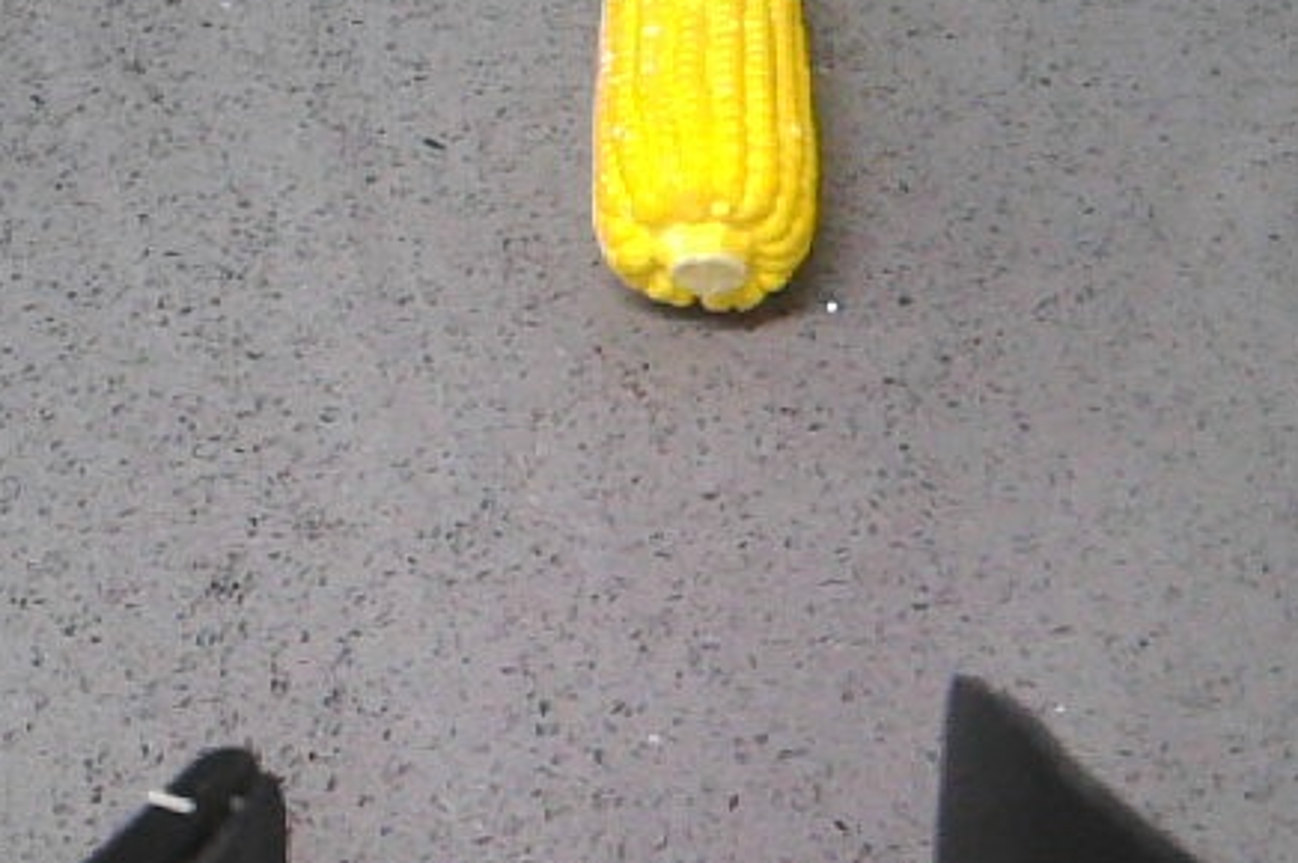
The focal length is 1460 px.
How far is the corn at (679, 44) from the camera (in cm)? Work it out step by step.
Physical size ≈ 4.8 cm
Edge pixels: (599, 44), (805, 44)
Size in the image = 805 - 599 = 206 px
Depth = focal length · physical size / size in the image = 1460 · 4.8 / 206 = 34.0 cm
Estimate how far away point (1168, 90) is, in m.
0.389
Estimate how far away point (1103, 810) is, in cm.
9.7
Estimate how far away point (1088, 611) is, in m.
0.302
